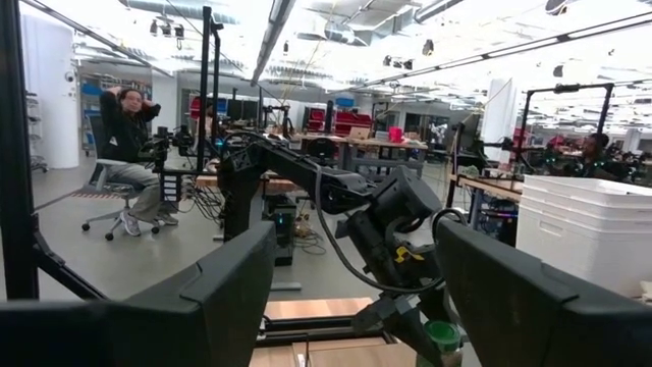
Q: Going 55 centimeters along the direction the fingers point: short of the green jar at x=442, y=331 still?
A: No.
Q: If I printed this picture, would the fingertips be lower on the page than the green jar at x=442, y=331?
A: No.
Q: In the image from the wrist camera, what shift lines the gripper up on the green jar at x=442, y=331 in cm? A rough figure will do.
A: 14 centimeters to the right, then 27 centimeters down.
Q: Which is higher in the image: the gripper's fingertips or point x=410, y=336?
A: The gripper's fingertips.
